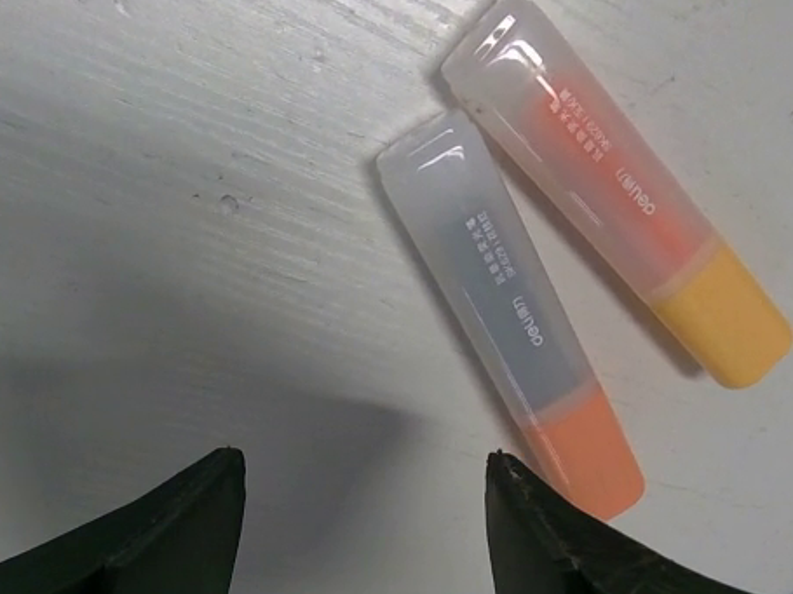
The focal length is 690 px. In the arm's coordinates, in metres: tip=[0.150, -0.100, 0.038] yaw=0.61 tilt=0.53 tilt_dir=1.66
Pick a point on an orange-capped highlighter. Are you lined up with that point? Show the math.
Orange-capped highlighter: pixel (516, 77)
Spot straight below the gripper: (333, 407)
Gap right in the picture ≈ 0.037 m
Gap up in the picture ≈ 0.078 m
Picture right, in the arm's axes = (cos(yaw), sin(yaw)) = (cos(0.61), sin(0.61)) = (0.820, 0.573)
Picture up, in the arm's axes = (-sin(yaw), cos(yaw)) = (-0.573, 0.820)
Move = gap right × picture right + gap up × picture up = 0.037 × (0.820, 0.573) + 0.078 × (-0.573, 0.820) = (-0.014, 0.085) m
New position = tip + move = (0.150, -0.100) + (-0.014, 0.085) = (0.136, -0.015) m
Length of the move = √((-0.014)² + 0.085²) = 0.086 m
Lined up (within 0.02 m)? 0.086 ≥ 0.02, so no
